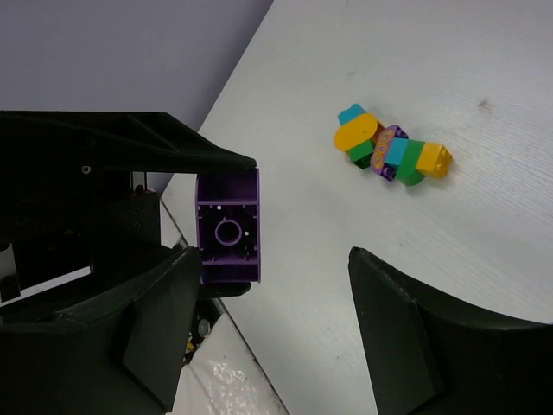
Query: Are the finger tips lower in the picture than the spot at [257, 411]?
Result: No.
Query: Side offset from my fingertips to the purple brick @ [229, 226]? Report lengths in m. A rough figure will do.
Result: Roughly 0.02 m left.
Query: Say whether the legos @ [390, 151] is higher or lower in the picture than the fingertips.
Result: The legos @ [390, 151] is higher in the picture.
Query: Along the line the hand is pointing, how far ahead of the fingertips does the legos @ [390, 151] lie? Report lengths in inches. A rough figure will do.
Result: Approximately 9 in.
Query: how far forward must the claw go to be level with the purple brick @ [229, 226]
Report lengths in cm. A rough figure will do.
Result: 2 cm or so.
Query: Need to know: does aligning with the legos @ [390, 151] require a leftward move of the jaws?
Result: no
